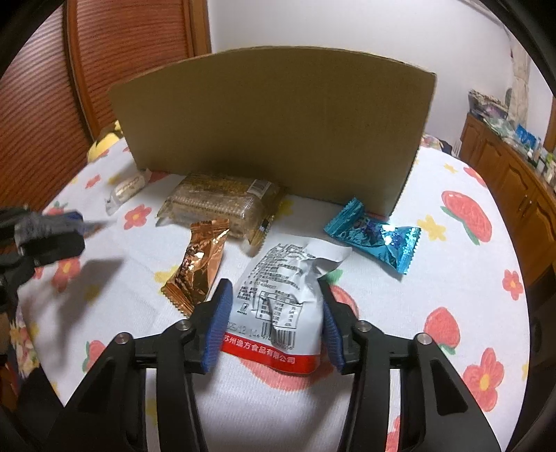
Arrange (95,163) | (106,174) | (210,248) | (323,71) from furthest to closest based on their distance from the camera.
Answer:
(95,163) → (106,174) → (210,248) → (323,71)

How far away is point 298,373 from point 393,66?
0.568 ft

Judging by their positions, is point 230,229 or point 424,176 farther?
point 424,176

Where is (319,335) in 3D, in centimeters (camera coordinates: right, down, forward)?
(2.3, 5.1, 9.4)

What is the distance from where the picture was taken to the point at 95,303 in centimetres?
12.0

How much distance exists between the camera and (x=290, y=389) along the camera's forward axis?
0.292 feet

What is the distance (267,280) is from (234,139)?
112mm

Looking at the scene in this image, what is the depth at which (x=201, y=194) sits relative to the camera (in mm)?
161

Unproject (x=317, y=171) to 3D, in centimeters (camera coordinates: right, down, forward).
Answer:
(3.4, -4.4, 15.5)

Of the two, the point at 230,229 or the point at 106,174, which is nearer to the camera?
the point at 230,229

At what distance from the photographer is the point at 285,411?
0.264 ft

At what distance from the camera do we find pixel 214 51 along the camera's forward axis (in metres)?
1.539

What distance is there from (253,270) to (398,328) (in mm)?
97

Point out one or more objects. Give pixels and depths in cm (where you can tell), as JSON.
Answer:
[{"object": "copper foil candy wrapper", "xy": [198, 268], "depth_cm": 12.3}, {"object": "red bottom band", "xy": [270, 354]}, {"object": "teal foil candy", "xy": [375, 236], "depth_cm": 13.5}]

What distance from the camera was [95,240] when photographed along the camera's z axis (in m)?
0.164

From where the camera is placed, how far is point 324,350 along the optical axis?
0.319 ft

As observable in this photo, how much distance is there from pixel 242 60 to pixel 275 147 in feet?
0.228

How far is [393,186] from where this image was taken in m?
0.137
